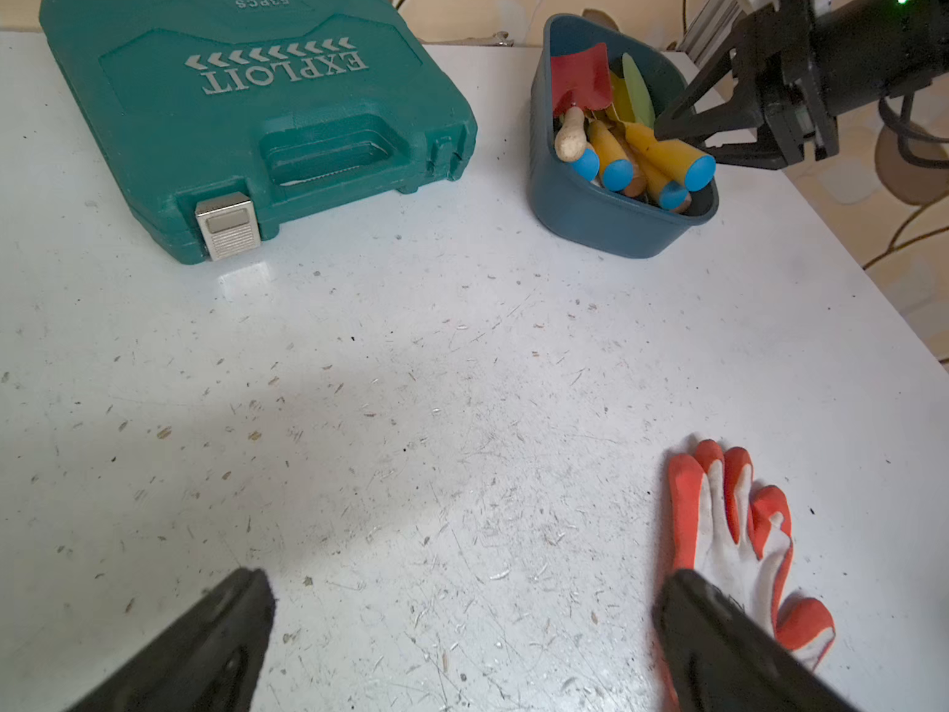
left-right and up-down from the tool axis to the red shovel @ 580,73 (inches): 4.3 right, 5.3 up
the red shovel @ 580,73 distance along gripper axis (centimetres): 40.2
